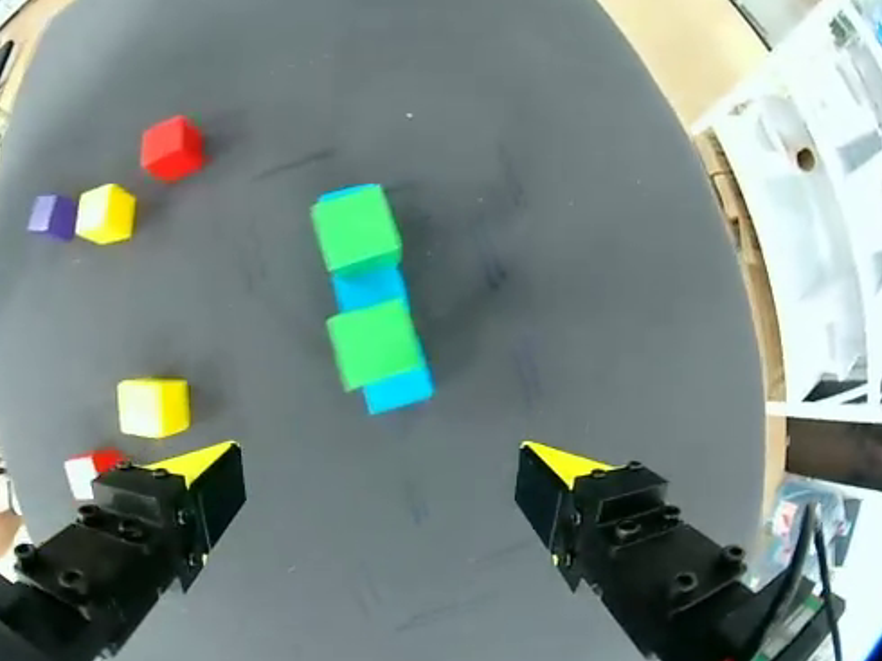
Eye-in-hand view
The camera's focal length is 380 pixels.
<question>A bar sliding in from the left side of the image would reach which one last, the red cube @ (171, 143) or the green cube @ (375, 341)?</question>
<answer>the green cube</answer>
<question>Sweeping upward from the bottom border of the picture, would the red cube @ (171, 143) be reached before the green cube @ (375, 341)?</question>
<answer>no</answer>
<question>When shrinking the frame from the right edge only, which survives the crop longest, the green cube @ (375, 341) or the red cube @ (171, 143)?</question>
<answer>the red cube</answer>
